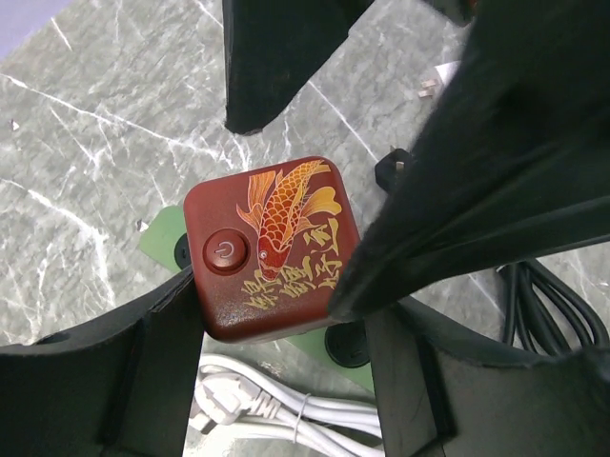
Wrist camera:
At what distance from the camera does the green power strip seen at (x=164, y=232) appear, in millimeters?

Approximately 298 mm.

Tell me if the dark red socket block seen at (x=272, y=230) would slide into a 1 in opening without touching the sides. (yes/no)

No.

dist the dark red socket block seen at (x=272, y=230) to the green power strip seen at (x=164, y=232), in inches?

Approximately 8.0 in.

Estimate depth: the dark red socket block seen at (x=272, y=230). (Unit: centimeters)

Approximately 12.2 cm.

